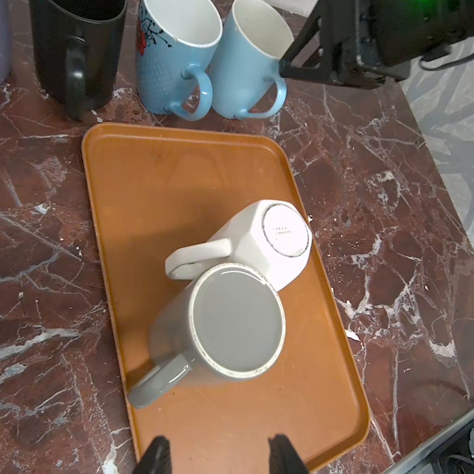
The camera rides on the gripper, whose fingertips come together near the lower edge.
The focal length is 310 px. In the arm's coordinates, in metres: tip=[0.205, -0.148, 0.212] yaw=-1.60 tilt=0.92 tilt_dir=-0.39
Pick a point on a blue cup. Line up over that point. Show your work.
Blue cup: pixel (180, 26)
Going straight down, the gripper lands at: (116, 426)
Error right in the picture ≈ 0.014 m
Error up in the picture ≈ 0.375 m
Picture right, in the arm's axes = (cos(yaw), sin(yaw)) = (cos(-1.60), sin(-1.60)) = (-0.029, -1.000)
Picture up, in the arm's axes = (-sin(yaw), cos(yaw)) = (1.000, -0.029)
Move = error right × picture right + error up × picture up = 0.014 × (-0.029, -1.000) + 0.375 × (1.000, -0.029) = (0.375, -0.025) m
New position = tip + move = (0.205, -0.148) + (0.375, -0.025) = (0.580, -0.173) m
Length of the move = √(0.375² + (-0.025)²) = 0.376 m
Lined up already (within 0.02 m)? 0.376 ≥ 0.02, so no
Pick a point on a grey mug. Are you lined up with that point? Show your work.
Grey mug: pixel (217, 332)
Going straight down, the gripper lands at: (116, 426)
Error right in the picture ≈ 0.041 m
Error up in the picture ≈ 0.056 m
Picture right, in the arm's axes = (cos(yaw), sin(yaw)) = (cos(-1.60), sin(-1.60)) = (-0.029, -1.000)
Picture up, in the arm's axes = (-sin(yaw), cos(yaw)) = (1.000, -0.029)
Move = error right × picture right + error up × picture up = 0.041 × (-0.029, -1.000) + 0.056 × (1.000, -0.029) = (0.055, -0.043) m
New position = tip + move = (0.205, -0.148) + (0.055, -0.043) = (0.260, -0.191) m
Length of the move = √(0.055² + (-0.043)²) = 0.070 m
Lined up (within 0.02 m)? 0.070 ≥ 0.02, so no
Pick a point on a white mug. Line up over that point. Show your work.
White mug: pixel (263, 239)
Going straight down, the gripper lands at: (116, 426)
Error right in the picture ≈ 0.082 m
Error up in the picture ≈ 0.129 m
Picture right, in the arm's axes = (cos(yaw), sin(yaw)) = (cos(-1.60), sin(-1.60)) = (-0.029, -1.000)
Picture up, in the arm's axes = (-sin(yaw), cos(yaw)) = (1.000, -0.029)
Move = error right × picture right + error up × picture up = 0.082 × (-0.029, -1.000) + 0.129 × (1.000, -0.029) = (0.127, -0.086) m
New position = tip + move = (0.205, -0.148) + (0.127, -0.086) = (0.332, -0.234) m
Length of the move = √(0.127² + (-0.086)²) = 0.153 m
Lined up already (within 0.02 m)? 0.153 ≥ 0.02, so no
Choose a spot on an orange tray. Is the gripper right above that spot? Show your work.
Orange tray: pixel (171, 181)
Going straight down, the gripper lands at: (116, 426)
Error right in the picture ≈ 0.033 m
Error up in the picture ≈ 0.240 m
Picture right, in the arm's axes = (cos(yaw), sin(yaw)) = (cos(-1.60), sin(-1.60)) = (-0.029, -1.000)
Picture up, in the arm's axes = (-sin(yaw), cos(yaw)) = (1.000, -0.029)
Move = error right × picture right + error up × picture up = 0.033 × (-0.029, -1.000) + 0.240 × (1.000, -0.029) = (0.239, -0.040) m
New position = tip + move = (0.205, -0.148) + (0.239, -0.040) = (0.444, -0.188) m
Length of the move = √(0.239² + (-0.040)²) = 0.242 m
Lined up (within 0.02 m)? 0.242 ≥ 0.02, so no
